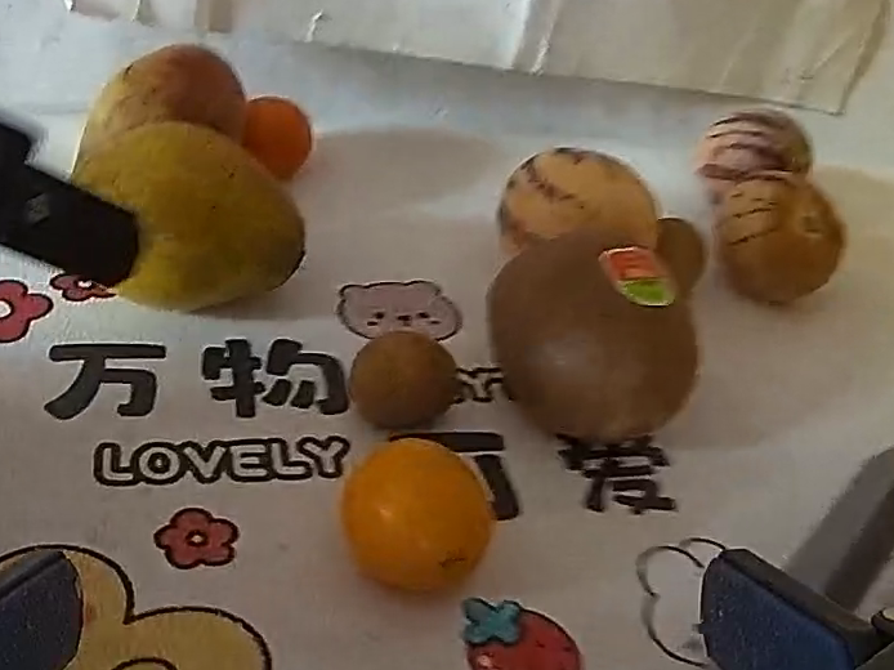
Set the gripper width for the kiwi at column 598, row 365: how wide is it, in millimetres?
55 millimetres
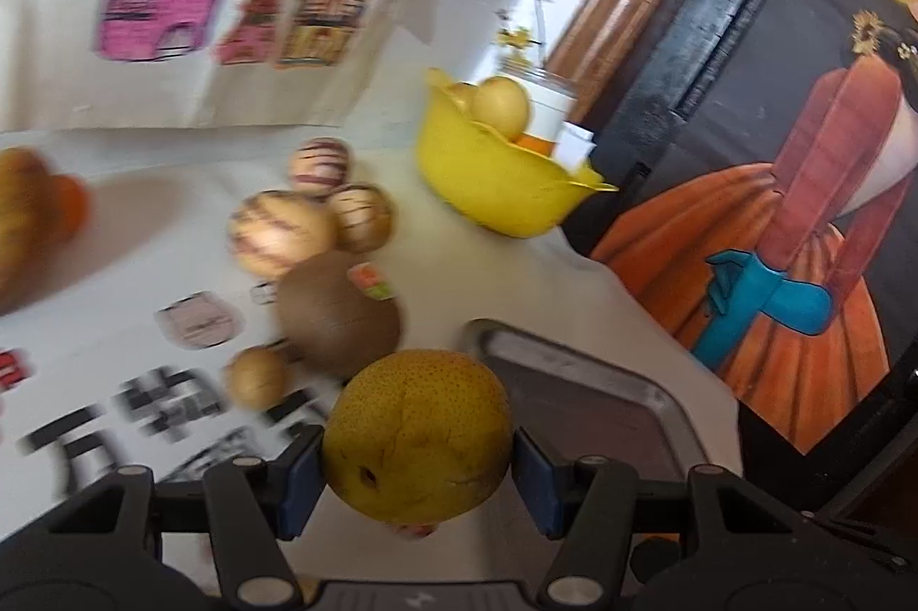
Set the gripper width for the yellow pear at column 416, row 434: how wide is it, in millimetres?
47 millimetres
